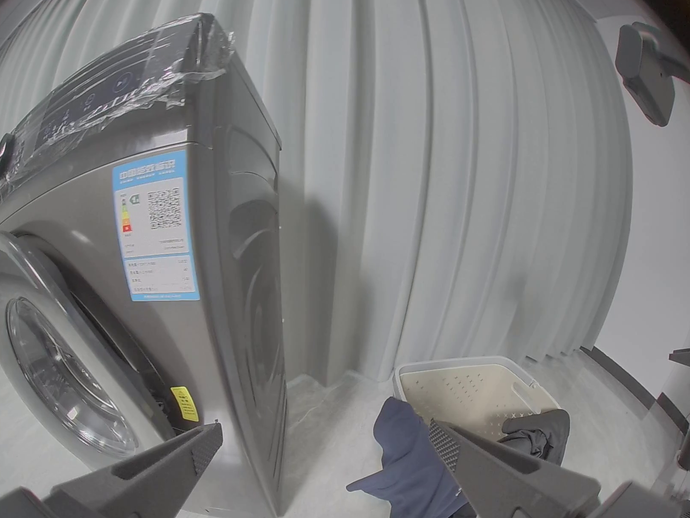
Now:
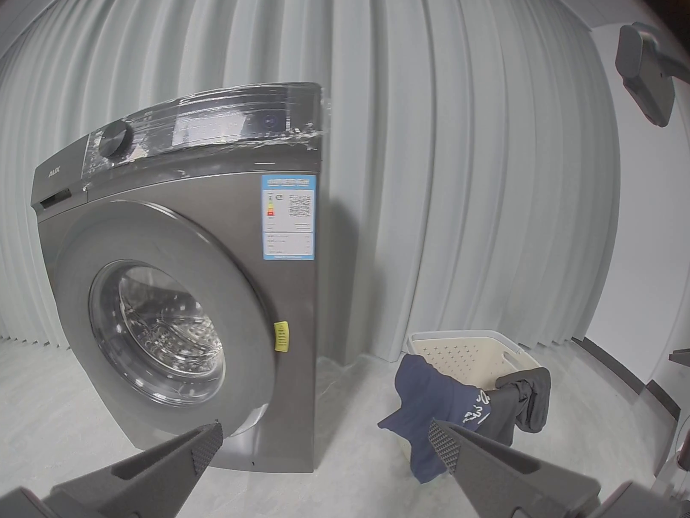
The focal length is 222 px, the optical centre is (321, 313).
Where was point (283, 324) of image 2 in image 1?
[182, 389]
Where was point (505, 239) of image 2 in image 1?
[515, 242]
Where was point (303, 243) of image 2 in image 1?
[179, 273]
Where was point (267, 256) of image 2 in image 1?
[135, 296]
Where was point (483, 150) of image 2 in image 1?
[490, 137]
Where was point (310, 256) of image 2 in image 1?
[192, 293]
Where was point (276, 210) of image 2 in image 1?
[133, 222]
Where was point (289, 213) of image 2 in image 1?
[151, 223]
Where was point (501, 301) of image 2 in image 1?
[509, 313]
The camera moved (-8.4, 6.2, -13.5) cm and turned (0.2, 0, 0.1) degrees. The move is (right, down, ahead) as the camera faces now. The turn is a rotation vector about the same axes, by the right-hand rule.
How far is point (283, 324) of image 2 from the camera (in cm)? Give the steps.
Match in image 1: (182, 389)
Lens distortion: too large to triangulate
Estimated depth ≈ 33.5 cm
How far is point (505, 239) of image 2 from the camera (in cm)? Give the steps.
Match in image 1: (515, 242)
Lens distortion: too large to triangulate
Estimated depth ≈ 84.4 cm
